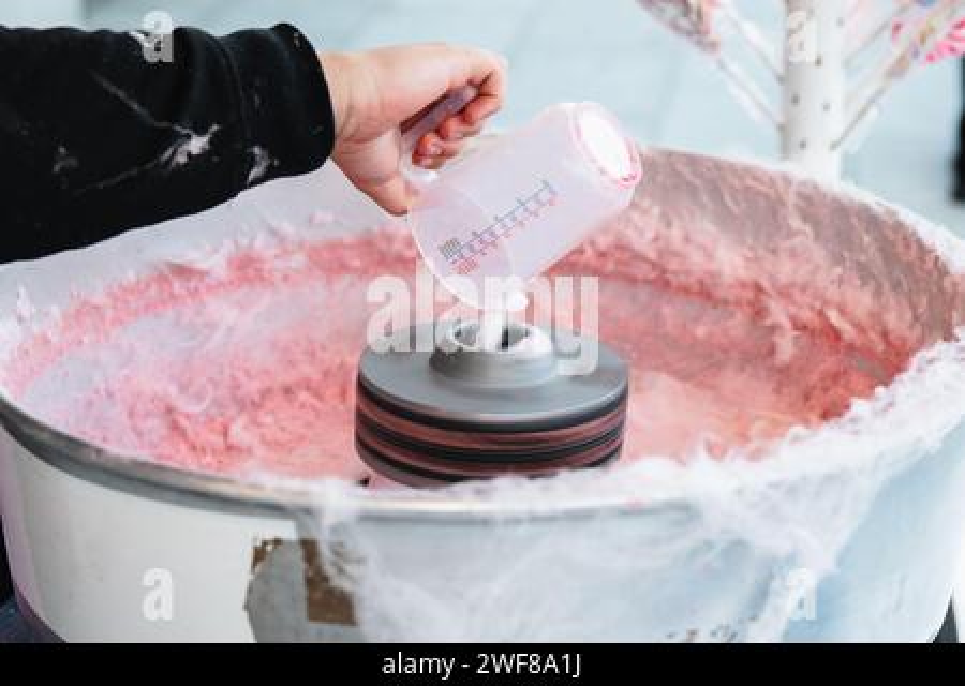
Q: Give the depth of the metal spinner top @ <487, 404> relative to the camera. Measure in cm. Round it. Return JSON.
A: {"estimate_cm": 116}
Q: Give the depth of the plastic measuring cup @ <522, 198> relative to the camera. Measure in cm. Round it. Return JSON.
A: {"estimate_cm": 115}
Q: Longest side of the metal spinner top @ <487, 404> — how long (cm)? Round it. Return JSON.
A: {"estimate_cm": 16}
